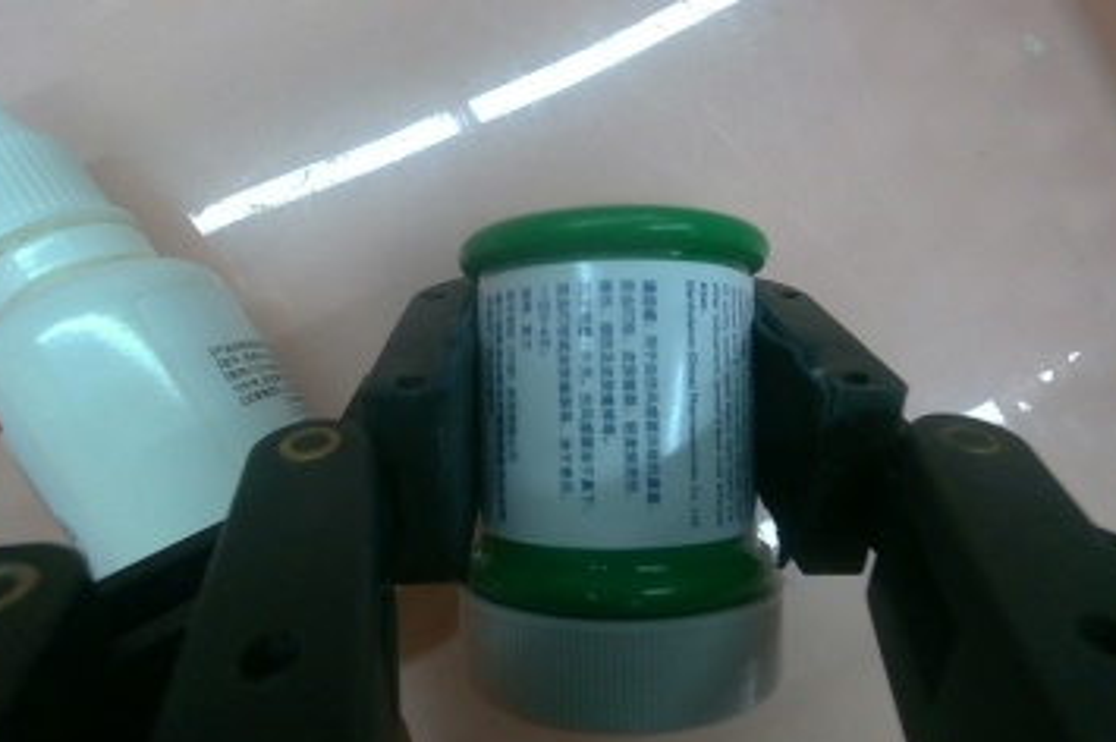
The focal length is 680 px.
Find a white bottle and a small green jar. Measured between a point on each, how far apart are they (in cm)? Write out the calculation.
White bottle: at (130, 385), depth ≈ 7.5 cm
Small green jar: at (620, 608), depth ≈ 6.8 cm
Gap in the image plane ≈ 5.8 cm
Depth gap = 7.5 − 6.8 = 0.7 cm
Total distance = √(gap in the image plane² + depth gap²) = √(5.8² + 0.7²) = 5.8 cm
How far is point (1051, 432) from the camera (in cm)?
11.2
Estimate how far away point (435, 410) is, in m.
0.066
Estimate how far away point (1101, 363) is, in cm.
11.4
